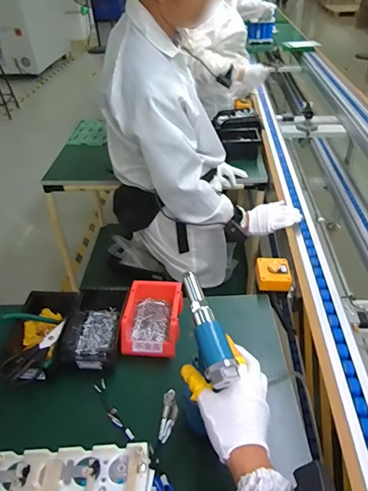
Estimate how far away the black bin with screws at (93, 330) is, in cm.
78.4
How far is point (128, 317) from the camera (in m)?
0.77
